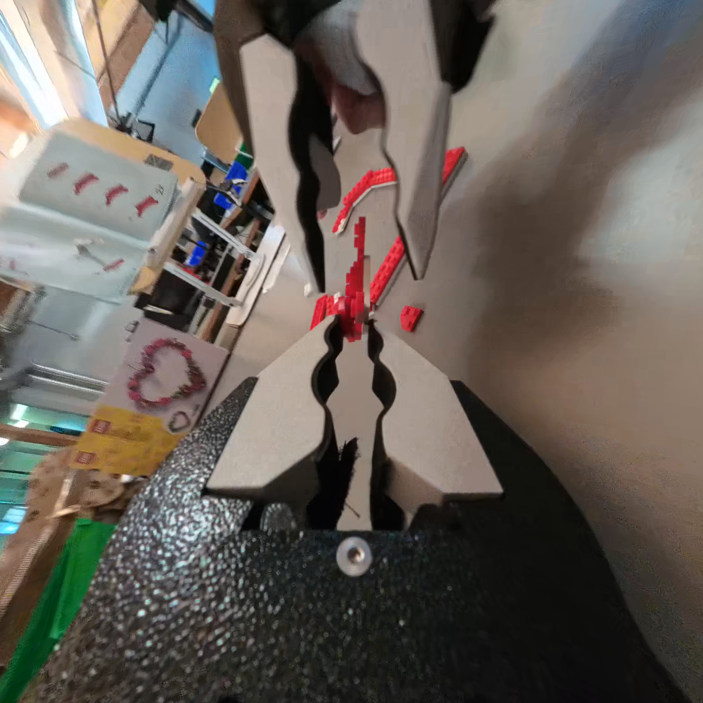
From the lens, the red wedge at (411, 316) is about 19.3 centimetres away.
From the lens, the straight red strip at (388, 266) is about 22.7 centimetres away.
From the lens, the thin red lego assembly at (355, 289) is about 13.6 centimetres away.
From the lens, pixel (190, 235) is about 331.6 centimetres away.
From the lens, the lego box at (152, 399) is about 47.8 centimetres away.
From the lens, pixel (254, 431) is about 7.6 centimetres away.
